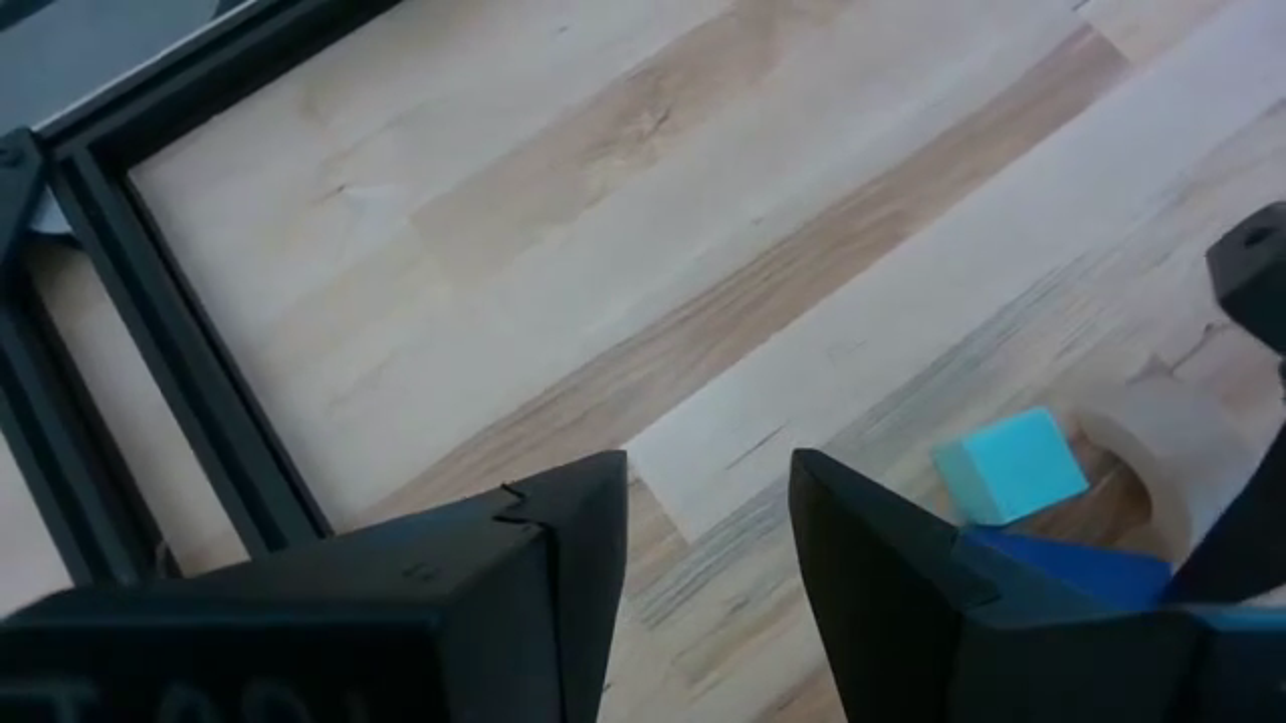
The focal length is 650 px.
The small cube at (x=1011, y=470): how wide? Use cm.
3.9
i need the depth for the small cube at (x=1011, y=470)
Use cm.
20.8
